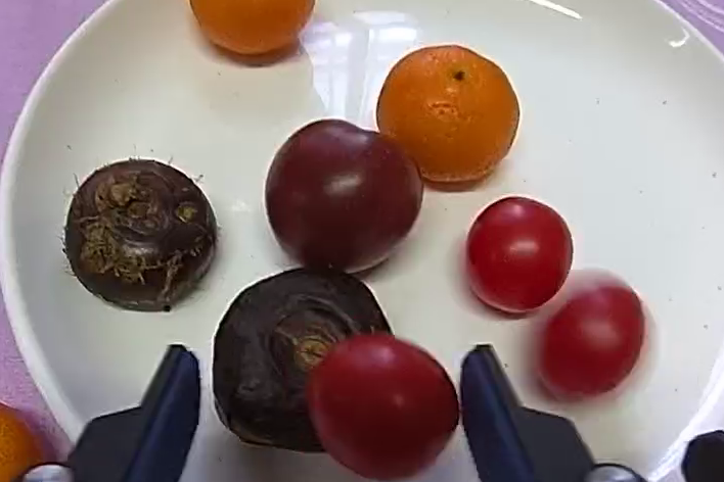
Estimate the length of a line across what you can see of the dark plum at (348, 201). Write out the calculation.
Actual size ≈ 4.0 cm
Edge pixels: (266, 176), (415, 222)
Apparent size = sqrt((415 - 266)^2 + (222 - 176)^2) = 156 px
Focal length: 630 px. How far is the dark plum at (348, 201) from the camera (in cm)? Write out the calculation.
Distance = focal length * actual size / apparent size = 630 * 4.0 / 156 = 16.2 cm
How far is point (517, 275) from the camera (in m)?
0.16
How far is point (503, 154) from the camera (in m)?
0.19
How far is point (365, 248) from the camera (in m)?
0.16
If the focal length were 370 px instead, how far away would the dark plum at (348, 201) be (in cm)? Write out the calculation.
Distance = focal length * actual size / apparent size = 370 * 4.0 / 156 = 9.5 cm
